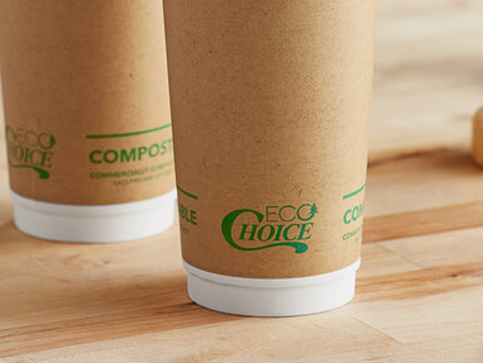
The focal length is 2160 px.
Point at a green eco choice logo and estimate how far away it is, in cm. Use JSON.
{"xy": [269, 227], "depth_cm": 80.0}
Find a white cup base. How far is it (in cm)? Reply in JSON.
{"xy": [271, 292], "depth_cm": 80.8}
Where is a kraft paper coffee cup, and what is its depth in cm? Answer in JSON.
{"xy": [269, 57], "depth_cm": 78.1}
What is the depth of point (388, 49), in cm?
111.2
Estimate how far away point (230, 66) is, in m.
0.786
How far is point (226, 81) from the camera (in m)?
0.789
